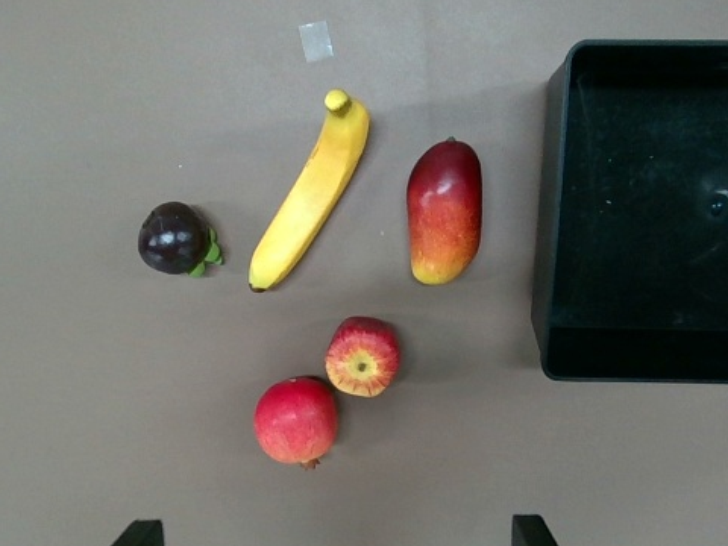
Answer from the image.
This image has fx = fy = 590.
If y grows downward from the top of the photo, does the apple at pixel (361, 358) have a bigger y than the banana at pixel (310, 196)?
(A) no (B) yes
B
Is the gripper's left side, from the camera's view, the side facing the banana at pixel (310, 196)?
(A) no (B) yes
B
